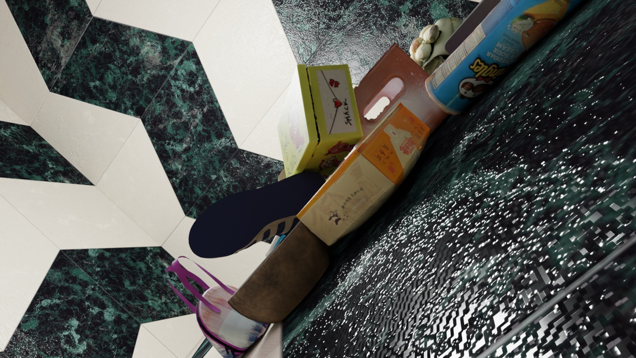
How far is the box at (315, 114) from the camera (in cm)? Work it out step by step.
Edge pixels: (324, 65), (324, 176)
Real span ≈ 17.6 cm
Span in pixels = 176 - 65 = 111 px
Focal length ≈ 460 px
Distance = focal length · real span / span in pixels = 460 · 17.6 / 111 = 72.9 cm
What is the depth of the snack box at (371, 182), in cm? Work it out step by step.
Edge pixels: (417, 118), (315, 235)
Real span ≈ 22.1 cm
Span in pixels = √((417 - 315)² + (235 - 118)²) = 155 px
Distance = focal length · real span / span in pixels = 460 · 22.1 / 155 = 65.6 cm
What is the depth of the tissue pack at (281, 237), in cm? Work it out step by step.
Edge pixels: (321, 175), (265, 255)
Real span ≈ 18.5 cm
Span in pixels = √((321 - 265)² + (255 - 175)²) = 98 px
Distance = focal length · real span / span in pixels = 460 · 18.5 / 98 = 86.8 cm
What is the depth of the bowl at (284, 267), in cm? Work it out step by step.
Edge pixels: (319, 239), (248, 318)
Real span ≈ 15.2 cm
Span in pixels = √((319 - 248)² + (318 - 239)²) = 106 px
Distance = focal length · real span / span in pixels = 460 · 15.2 / 106 = 66.0 cm
